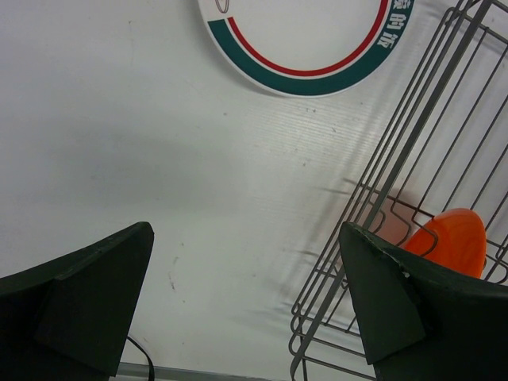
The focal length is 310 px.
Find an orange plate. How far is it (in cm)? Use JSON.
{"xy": [459, 250], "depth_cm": 25.9}
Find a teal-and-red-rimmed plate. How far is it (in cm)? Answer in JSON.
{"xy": [298, 48], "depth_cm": 29.9}
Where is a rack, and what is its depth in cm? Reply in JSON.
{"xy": [438, 160], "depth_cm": 35.0}
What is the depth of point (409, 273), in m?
0.084
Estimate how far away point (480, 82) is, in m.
0.333
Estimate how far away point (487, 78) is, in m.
0.333
